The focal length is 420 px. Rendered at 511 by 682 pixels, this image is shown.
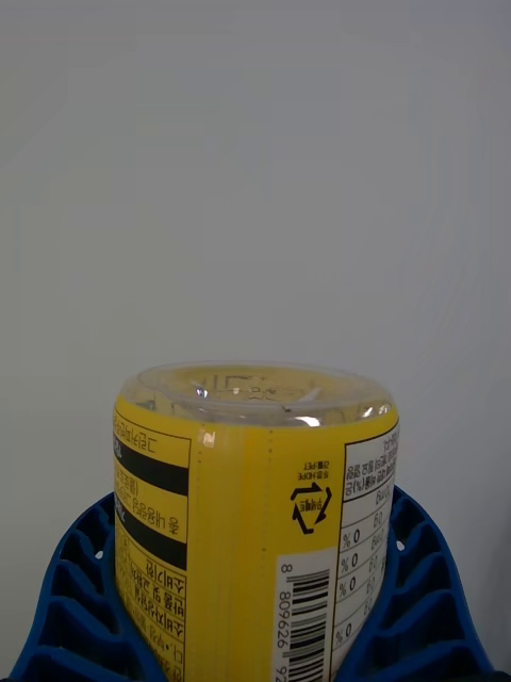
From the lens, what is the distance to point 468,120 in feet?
0.918

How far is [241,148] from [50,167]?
107 millimetres

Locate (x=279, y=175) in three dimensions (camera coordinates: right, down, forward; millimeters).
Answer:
(16, -103, 257)

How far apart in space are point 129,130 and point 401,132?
172 millimetres

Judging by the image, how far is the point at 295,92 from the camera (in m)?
0.257

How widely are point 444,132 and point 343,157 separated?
0.245 ft

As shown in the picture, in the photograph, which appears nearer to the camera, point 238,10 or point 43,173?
point 43,173

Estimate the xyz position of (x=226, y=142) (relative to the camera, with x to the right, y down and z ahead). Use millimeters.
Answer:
(-16, -118, 245)

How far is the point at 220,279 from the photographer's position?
244 mm

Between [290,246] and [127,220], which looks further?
[290,246]

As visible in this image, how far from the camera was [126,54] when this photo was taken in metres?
0.223

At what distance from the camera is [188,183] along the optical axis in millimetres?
236

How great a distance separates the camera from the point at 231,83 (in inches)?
9.68

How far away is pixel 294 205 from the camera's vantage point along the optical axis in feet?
0.849

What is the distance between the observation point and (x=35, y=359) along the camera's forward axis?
21.6 cm

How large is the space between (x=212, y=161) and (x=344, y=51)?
4.51 inches

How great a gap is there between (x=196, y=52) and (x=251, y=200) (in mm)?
87

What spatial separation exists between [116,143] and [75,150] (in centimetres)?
2.2

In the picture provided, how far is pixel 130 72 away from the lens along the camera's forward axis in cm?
22.3

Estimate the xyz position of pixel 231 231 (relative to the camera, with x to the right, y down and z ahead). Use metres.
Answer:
(-0.013, -0.066, 0.247)

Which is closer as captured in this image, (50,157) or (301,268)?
(50,157)
